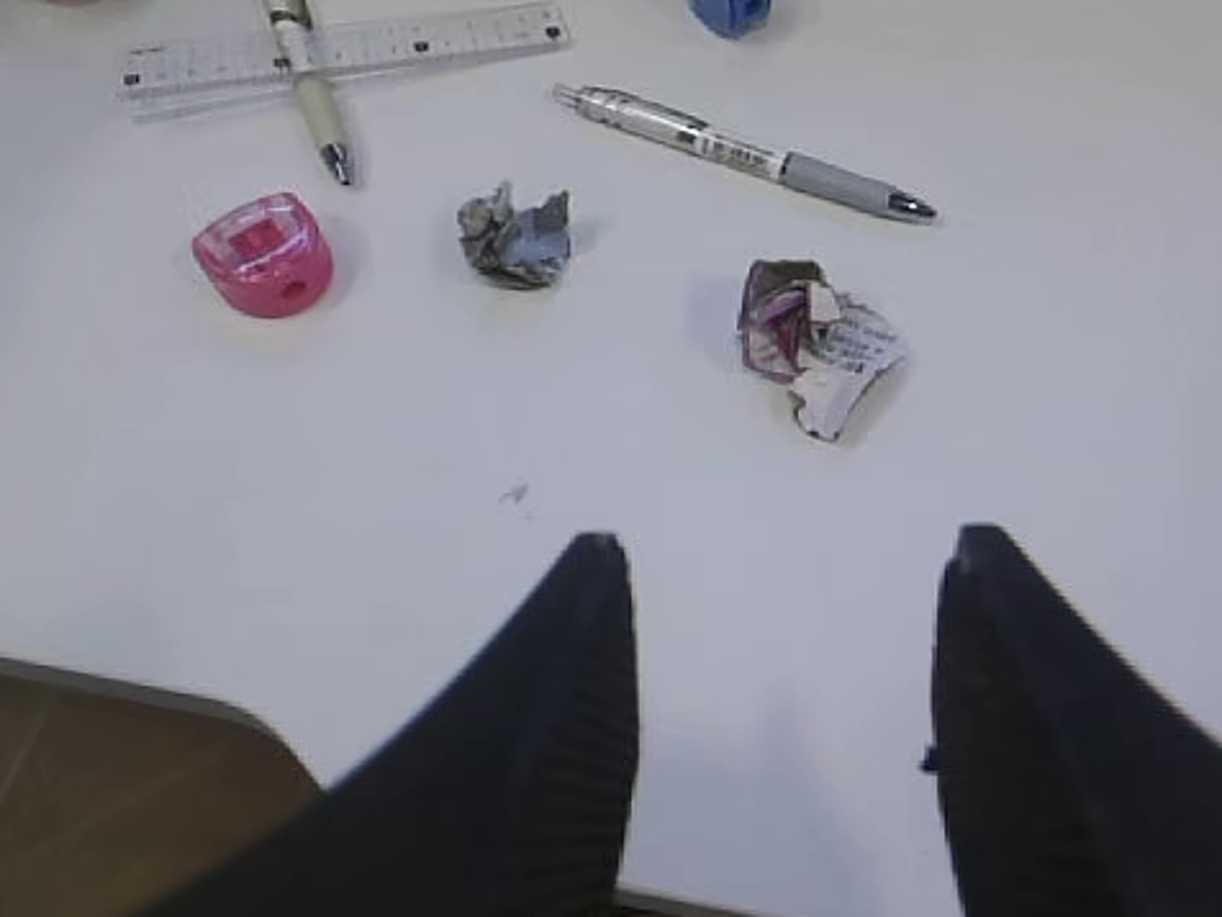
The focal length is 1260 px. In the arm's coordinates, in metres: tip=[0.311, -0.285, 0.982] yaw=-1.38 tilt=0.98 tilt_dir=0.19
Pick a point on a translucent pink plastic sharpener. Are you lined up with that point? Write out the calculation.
Translucent pink plastic sharpener: at (268, 260)
Where the gripper would land if lowered straight down: (765, 879)
Offset right in the picture ≈ -0.156 m
Offset up in the picture ≈ 0.183 m
Picture right, in the arm's axes = (cos(yaw), sin(yaw)) = (cos(-1.38), sin(-1.38)) = (0.190, -0.982)
Picture up, in the arm's axes = (-sin(yaw), cos(yaw)) = (0.982, 0.190)
Move = offset right × picture right + offset up × picture up = -0.156 × (0.190, -0.982) + 0.183 × (0.982, 0.190) = (0.150, 0.188) m
Target = tip + move = (0.311, -0.285) + (0.150, 0.188) = (0.461, -0.097) m
Distance to move = √(0.150² + 0.188²) = 0.241 m
Lined up (within 0.02 m)? 0.241 ≥ 0.02, so no
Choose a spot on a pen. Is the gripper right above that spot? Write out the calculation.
Pen: at (622, 111)
Where the gripper would land if lowered straight down: (765, 879)
Offset right in the picture ≈ -0.050 m
Offset up in the picture ≈ 0.258 m
Picture right, in the arm's axes = (cos(yaw), sin(yaw)) = (cos(-1.38), sin(-1.38)) = (0.190, -0.982)
Picture up, in the arm's axes = (-sin(yaw), cos(yaw)) = (0.982, 0.190)
Move = offset right × picture right + offset up × picture up = -0.050 × (0.190, -0.982) + 0.258 × (0.982, 0.190) = (0.244, 0.098) m
Target = tip + move = (0.311, -0.285) + (0.244, 0.098) = (0.555, -0.187) m
Distance to move = √(0.244² + 0.098²) = 0.263 m
Lined up (within 0.02 m)? 0.263 ≥ 0.02, so no
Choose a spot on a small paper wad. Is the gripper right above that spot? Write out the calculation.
Small paper wad: at (812, 337)
Where the gripper would land if lowered straight down: (765, 879)
Offset right in the picture ≈ 0.016 m
Offset up in the picture ≈ 0.152 m
Picture right, in the arm's axes = (cos(yaw), sin(yaw)) = (cos(-1.38), sin(-1.38)) = (0.190, -0.982)
Picture up, in the arm's axes = (-sin(yaw), cos(yaw)) = (0.982, 0.190)
Move = offset right × picture right + offset up × picture up = 0.016 × (0.190, -0.982) + 0.152 × (0.982, 0.190) = (0.152, 0.013) m
Target = tip + move = (0.311, -0.285) + (0.152, 0.013) = (0.463, -0.272) m
Distance to move = √(0.152² + 0.013²) = 0.153 m
Lined up (within 0.02 m)? 0.153 ≥ 0.02, so no
